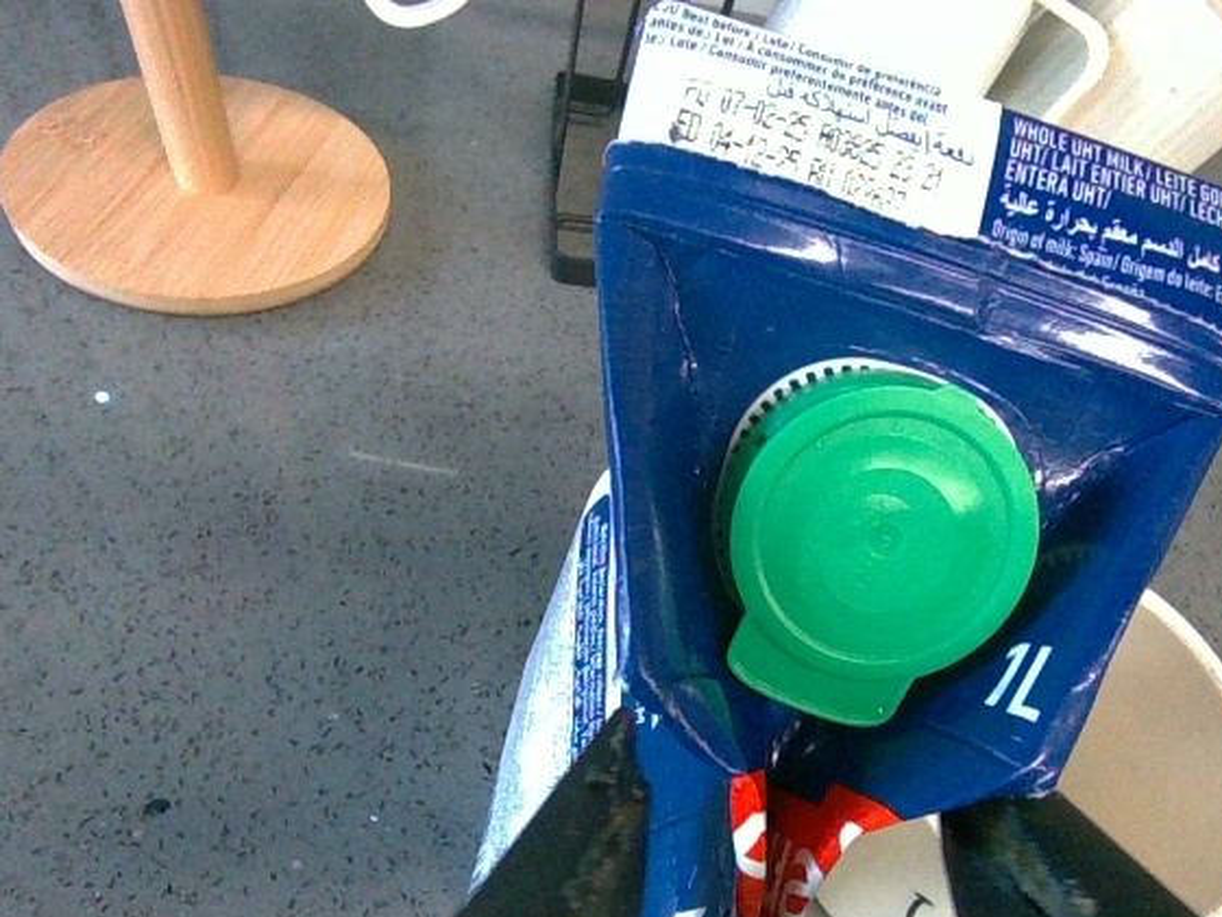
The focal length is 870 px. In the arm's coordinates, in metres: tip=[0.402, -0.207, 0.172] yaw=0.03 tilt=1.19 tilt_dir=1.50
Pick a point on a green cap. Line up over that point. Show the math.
Green cap: at (881, 541)
Where the gripper would land: (772, 718)
Gap right in the picture ≈ -0.001 m
Gap up in the picture ≈ 0.002 m
Picture right, in the arm's axes = (cos(yaw), sin(yaw)) = (cos(0.03), sin(0.03)) = (1.000, 0.030)
Picture up, in the arm's axes = (-sin(yaw), cos(yaw)) = (-0.030, 1.000)
Move = gap right × picture right + gap up × picture up = -0.001 × (1.000, 0.030) + 0.002 × (-0.030, 1.000) = (-0.001, 0.002) m
Target = tip + move = (0.402, -0.207) + (-0.001, 0.002) = (0.401, -0.205) m
Length of the move = √((-0.001)² + 0.002²) = 0.002 m
Lined up already (within 0.02 m)? 0.002 < 0.02, so yes
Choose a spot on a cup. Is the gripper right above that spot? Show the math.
Cup: at (1168, 763)
Where the gripper would land: (772, 718)
Gap right in the picture ≈ 0.134 m
Gap up in the picture ≈ 0.042 m (measured in the arm's xy plane; from this camera angle, the point appears below the landing spot)
Picture right, in the arm's axes = (cos(yaw), sin(yaw)) = (cos(0.03), sin(0.03)) = (1.000, 0.030)
Picture up, in the arm's axes = (-sin(yaw), cos(yaw)) = (-0.030, 1.000)
Move = gap right × picture right + gap up × picture up = 0.134 × (1.000, 0.030) + 0.042 × (-0.030, 1.000) = (0.133, 0.046) m
Target = tip + move = (0.402, -0.207) + (0.133, 0.046) = (0.535, -0.161) m
Length of the move = √(0.133² + 0.046²) = 0.141 m
Lined up (within 0.02 m)? 0.141 ≥ 0.02, so no
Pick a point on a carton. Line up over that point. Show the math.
Carton: at (872, 347)
Where the gripper would land: (772, 718)
Gap right in the picture ≈ -0.003 m
Gap up in the picture ≈ 0.018 m
Picture right, in the arm's axes = (cos(yaw), sin(yaw)) = (cos(0.03), sin(0.03)) = (1.000, 0.030)
Picture up, in the arm's axes = (-sin(yaw), cos(yaw)) = (-0.030, 1.000)
Move = gap right × picture right + gap up × picture up = -0.003 × (1.000, 0.030) + 0.018 × (-0.030, 1.000) = (-0.004, 0.018) m
Target = tip + move = (0.402, -0.207) + (-0.004, 0.018) = (0.398, -0.189) m
Length of the move = √((-0.004)² + 0.018²) = 0.018 m
Lined up already (within 0.02 m)? 0.018 < 0.02, so yes
